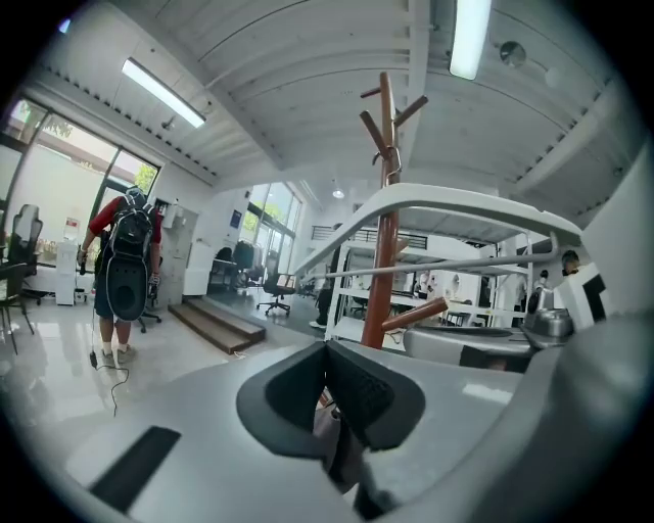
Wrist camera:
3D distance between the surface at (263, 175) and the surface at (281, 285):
2.08 meters
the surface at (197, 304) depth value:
2.25 meters
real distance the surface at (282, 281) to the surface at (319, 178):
1.96 meters
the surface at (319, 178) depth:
2.25 meters
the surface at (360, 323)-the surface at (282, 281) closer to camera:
the surface at (360, 323)
